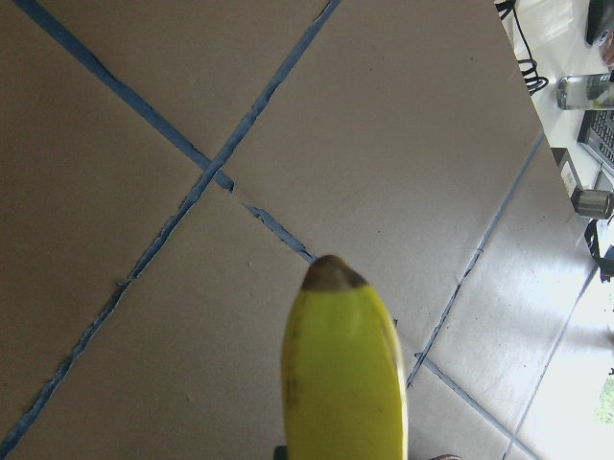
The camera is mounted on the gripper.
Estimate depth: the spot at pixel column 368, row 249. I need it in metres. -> Estimated at 0.490 metres.
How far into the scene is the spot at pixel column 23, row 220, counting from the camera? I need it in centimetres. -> It's roughly 28.4 centimetres from the lens.
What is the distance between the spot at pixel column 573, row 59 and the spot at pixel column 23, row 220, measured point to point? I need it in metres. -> Just about 1.024 metres.
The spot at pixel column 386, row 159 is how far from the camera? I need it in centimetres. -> The spot at pixel column 386, row 159 sits about 48.2 centimetres away.
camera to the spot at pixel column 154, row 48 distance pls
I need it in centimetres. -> The depth is 31.4 centimetres.
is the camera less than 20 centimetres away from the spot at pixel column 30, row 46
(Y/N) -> N
